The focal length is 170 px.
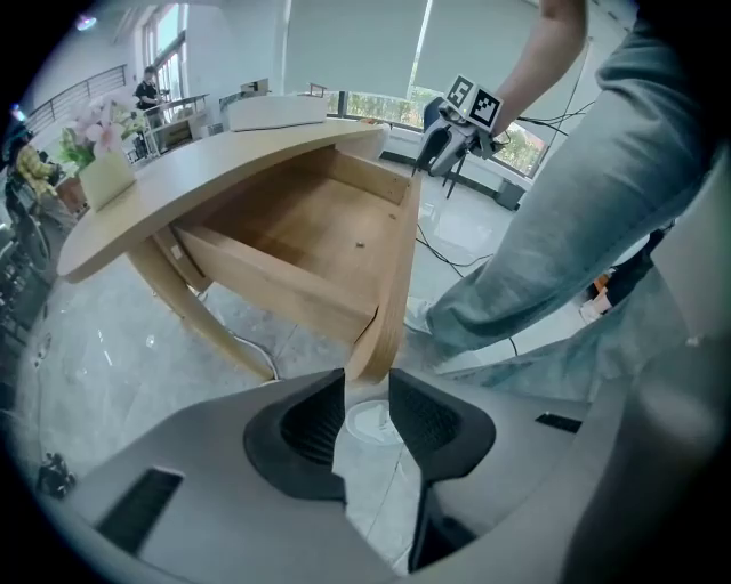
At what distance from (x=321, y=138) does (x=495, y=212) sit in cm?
187.2

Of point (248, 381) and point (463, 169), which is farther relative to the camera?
point (463, 169)

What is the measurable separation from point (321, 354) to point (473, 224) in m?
1.325

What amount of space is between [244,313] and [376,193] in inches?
21.80

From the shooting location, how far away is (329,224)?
273 mm

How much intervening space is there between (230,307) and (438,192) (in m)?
1.736

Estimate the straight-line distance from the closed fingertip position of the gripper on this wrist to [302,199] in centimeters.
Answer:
31.2

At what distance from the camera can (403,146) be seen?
1.658 meters

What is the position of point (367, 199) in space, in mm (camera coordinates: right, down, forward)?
(2, -195, 352)

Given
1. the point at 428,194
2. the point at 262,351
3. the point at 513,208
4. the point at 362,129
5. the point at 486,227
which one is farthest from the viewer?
the point at 513,208

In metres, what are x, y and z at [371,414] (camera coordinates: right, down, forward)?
(0.013, 0.299, 0.354)

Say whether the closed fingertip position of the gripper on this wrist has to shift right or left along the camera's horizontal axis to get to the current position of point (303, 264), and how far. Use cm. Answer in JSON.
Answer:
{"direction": "left", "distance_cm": 8.9}

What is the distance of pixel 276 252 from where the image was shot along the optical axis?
0.696ft

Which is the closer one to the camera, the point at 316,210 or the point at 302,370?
the point at 316,210

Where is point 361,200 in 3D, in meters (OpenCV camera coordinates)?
(-0.010, -0.187, 0.344)

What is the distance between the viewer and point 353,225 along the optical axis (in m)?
0.288

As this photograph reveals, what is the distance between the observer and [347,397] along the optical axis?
16.23 inches

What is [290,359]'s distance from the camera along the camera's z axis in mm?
458

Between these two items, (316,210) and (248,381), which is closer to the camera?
(316,210)

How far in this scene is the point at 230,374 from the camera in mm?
408

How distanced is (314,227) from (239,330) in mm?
462

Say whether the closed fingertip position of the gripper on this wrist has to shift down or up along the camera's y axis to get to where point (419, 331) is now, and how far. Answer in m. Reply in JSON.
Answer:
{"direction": "down", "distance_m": 0.089}

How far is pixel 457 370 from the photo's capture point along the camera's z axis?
49.2 centimetres

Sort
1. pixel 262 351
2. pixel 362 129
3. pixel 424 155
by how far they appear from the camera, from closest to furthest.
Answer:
pixel 424 155, pixel 362 129, pixel 262 351

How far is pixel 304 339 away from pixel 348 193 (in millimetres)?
423

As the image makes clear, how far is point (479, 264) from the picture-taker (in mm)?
843

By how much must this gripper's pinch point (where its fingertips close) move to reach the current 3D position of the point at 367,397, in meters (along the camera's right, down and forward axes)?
(-0.006, 0.240, 0.308)
